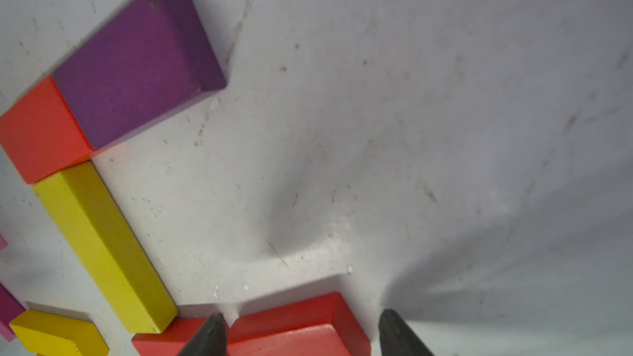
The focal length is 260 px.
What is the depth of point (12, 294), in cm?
22.5
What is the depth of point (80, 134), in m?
0.098
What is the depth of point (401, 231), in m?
0.087
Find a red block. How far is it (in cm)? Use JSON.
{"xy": [303, 342], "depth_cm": 10.2}
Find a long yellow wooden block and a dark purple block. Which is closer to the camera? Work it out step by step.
Long yellow wooden block: pixel (76, 199), depth ≈ 11.5 cm
Dark purple block: pixel (144, 68), depth ≈ 7.8 cm
Comparison: 7.8 < 11.5
Answer: dark purple block
